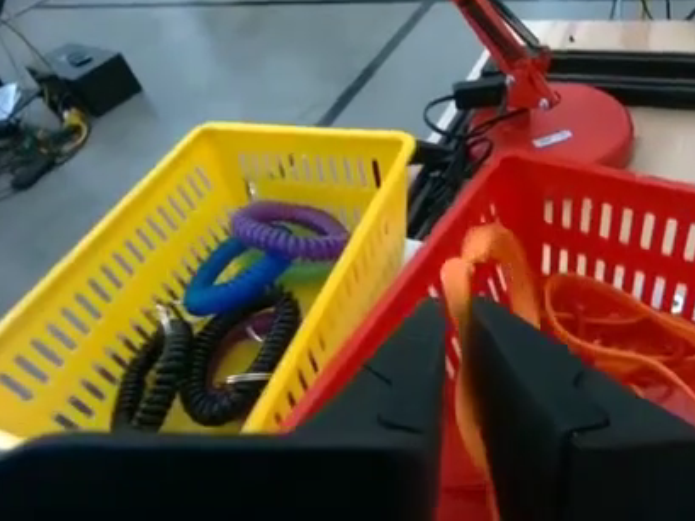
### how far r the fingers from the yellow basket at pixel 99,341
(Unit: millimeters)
Around 165 mm to the yellow basket at pixel 99,341.

